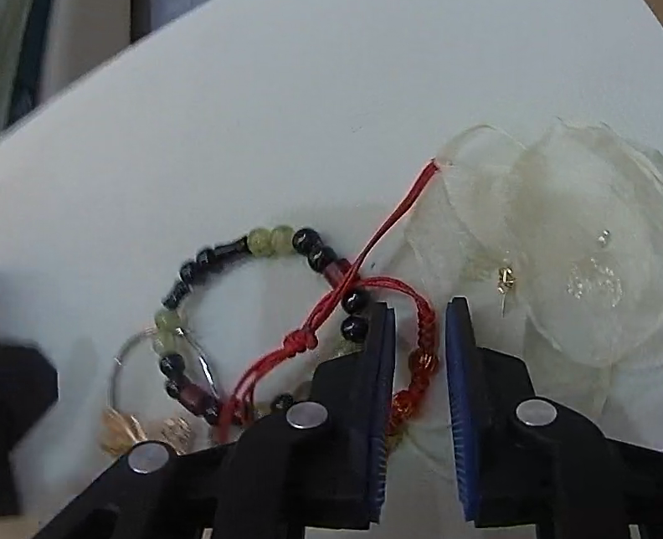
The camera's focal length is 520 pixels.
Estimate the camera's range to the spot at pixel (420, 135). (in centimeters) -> 14.4 centimeters.
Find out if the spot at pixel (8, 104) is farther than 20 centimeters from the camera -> Yes.
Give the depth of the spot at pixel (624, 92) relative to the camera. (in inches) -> 4.7 inches.
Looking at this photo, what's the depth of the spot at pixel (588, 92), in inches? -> 4.9 inches.
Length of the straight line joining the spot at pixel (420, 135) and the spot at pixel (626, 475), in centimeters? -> 10.8 centimeters.
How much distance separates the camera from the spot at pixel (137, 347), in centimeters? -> 17.1 centimeters.
